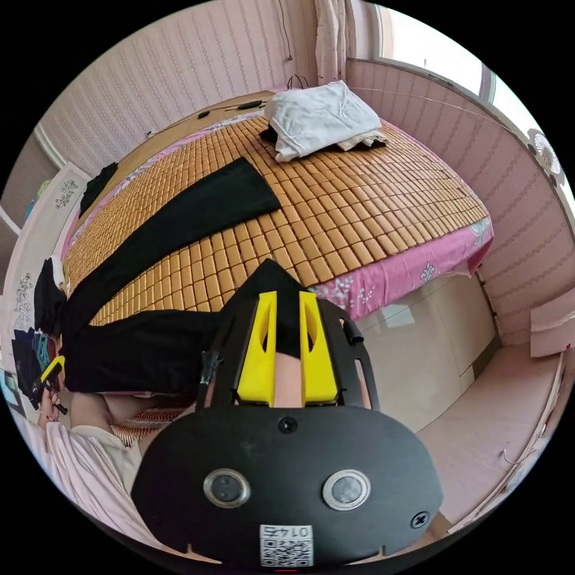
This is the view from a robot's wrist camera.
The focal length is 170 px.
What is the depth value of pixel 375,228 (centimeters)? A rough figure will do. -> 25 cm
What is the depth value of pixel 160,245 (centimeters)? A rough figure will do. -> 29 cm
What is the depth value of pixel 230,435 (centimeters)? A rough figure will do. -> 4 cm
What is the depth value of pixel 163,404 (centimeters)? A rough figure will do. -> 37 cm
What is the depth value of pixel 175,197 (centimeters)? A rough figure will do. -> 34 cm
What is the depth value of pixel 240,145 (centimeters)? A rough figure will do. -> 40 cm
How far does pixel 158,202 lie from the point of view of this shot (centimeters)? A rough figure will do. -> 36 cm
